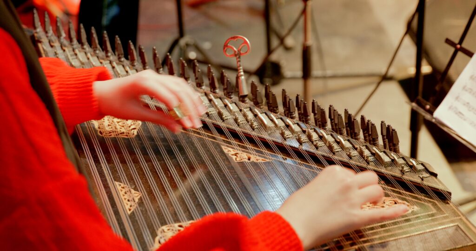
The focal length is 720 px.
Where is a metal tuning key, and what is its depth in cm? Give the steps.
Pixel: (239, 65)
Opposite edges: (235, 36), (243, 101)
Size in pixels = √((243 − 235)² + (101 − 36)²) = 65 px
Physical size ≈ 10.0 cm
Distance = focal length × physical size / size in pixels = 720 × 10.0 / 65 = 110.8 cm
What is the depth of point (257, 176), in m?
0.945
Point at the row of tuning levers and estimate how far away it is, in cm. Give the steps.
Pixel: (240, 107)
Opposite edges: (35, 30), (434, 173)
Size in pixels = √((434 − 35)² + (173 − 30)²) = 424 px
Physical size ≈ 61.7 cm
Distance = focal length × physical size / size in pixels = 720 × 61.7 / 424 = 104.8 cm
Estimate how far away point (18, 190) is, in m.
0.683
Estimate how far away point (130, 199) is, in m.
0.907
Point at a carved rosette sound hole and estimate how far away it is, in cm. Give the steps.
Pixel: (388, 204)
Opposite edges: (362, 205), (417, 208)
Size in pixels = √((417 − 362)² + (208 − 205)²) = 55 px
Physical size ≈ 6.9 cm
Distance = focal length × physical size / size in pixels = 720 × 6.9 / 55 = 90.3 cm
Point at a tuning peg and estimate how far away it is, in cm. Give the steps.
Pixel: (383, 135)
Opposite edges: (381, 120), (385, 148)
Size in pixels = √((385 − 381)² + (148 − 120)²) = 28 px
Physical size ≈ 4.0 cm
Distance = focal length × physical size / size in pixels = 720 × 4.0 / 28 = 102.9 cm
